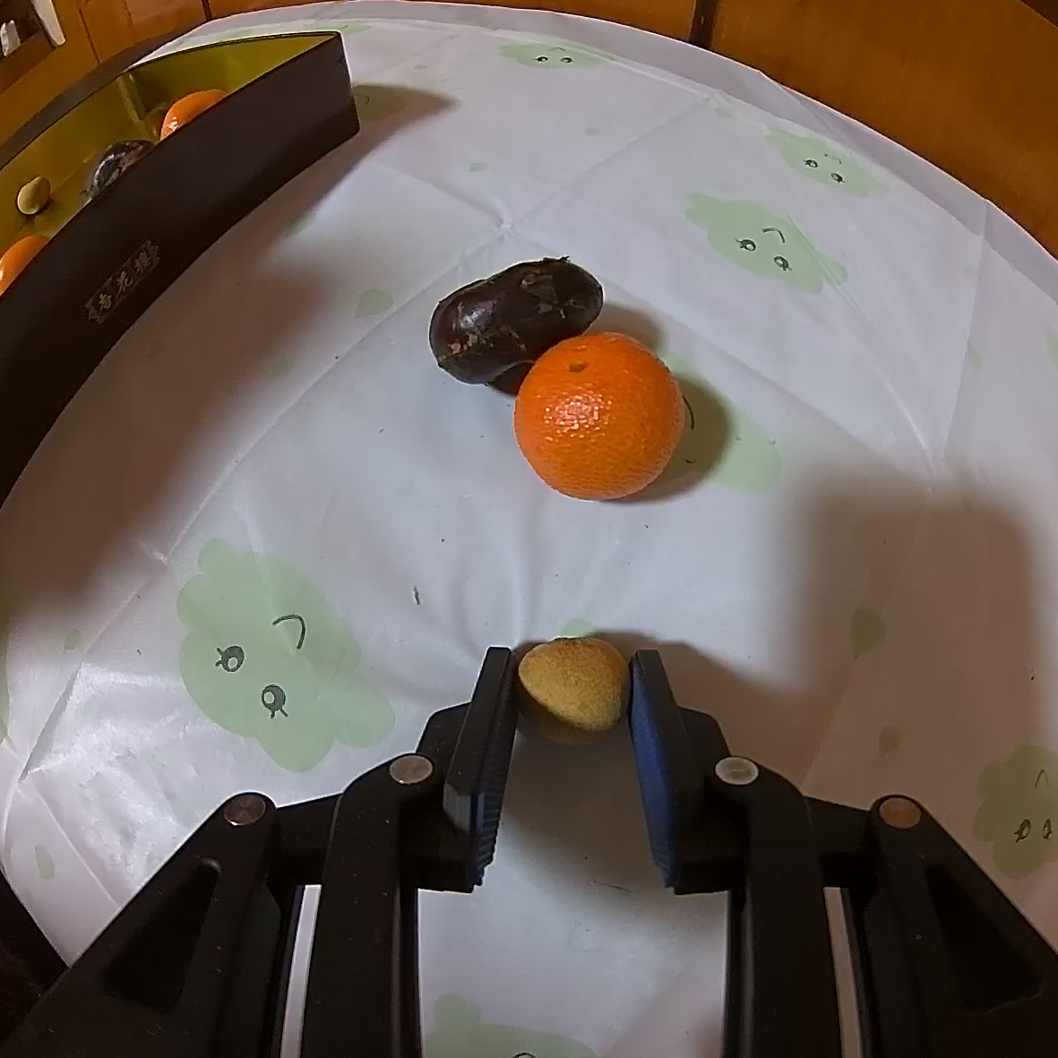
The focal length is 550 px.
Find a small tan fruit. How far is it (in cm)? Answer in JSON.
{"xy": [573, 685], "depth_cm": 10.7}
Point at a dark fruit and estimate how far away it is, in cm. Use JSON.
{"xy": [512, 322], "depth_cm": 12.3}
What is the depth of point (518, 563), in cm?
13.2
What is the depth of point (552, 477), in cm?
12.6
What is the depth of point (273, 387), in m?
0.145
